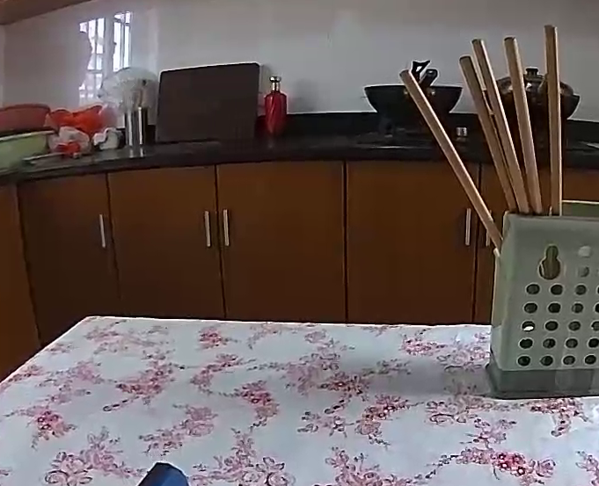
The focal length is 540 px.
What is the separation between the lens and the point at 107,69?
7.211 feet

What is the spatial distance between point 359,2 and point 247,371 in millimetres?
1840

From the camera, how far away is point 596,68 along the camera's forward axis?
1.820 metres

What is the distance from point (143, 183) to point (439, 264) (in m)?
0.928

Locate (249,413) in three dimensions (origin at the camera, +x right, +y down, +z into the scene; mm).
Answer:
(-39, 122, 380)

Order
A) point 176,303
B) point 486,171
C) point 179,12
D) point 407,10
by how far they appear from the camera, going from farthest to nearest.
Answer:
point 179,12
point 407,10
point 176,303
point 486,171

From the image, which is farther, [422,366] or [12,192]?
[12,192]

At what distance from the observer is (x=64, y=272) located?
1764 millimetres

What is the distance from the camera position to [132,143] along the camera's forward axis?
2.118 m

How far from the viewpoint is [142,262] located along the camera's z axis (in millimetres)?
1693

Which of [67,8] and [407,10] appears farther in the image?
[67,8]

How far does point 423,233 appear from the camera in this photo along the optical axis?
4.974 ft

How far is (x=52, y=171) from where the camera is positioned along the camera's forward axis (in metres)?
1.696

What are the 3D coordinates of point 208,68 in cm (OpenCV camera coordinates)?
(-37.7, -68.8, 205.6)

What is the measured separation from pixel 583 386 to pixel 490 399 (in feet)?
0.250

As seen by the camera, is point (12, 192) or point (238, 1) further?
point (238, 1)

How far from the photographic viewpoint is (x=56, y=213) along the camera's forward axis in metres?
1.719

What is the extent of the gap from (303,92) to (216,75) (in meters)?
0.348

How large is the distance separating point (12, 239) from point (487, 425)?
1788mm

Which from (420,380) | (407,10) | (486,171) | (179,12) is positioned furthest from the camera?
(179,12)

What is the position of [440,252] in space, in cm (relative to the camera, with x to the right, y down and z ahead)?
(40.1, 2.5, 151.9)

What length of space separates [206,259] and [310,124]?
715 millimetres

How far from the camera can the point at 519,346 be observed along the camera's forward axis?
0.367m
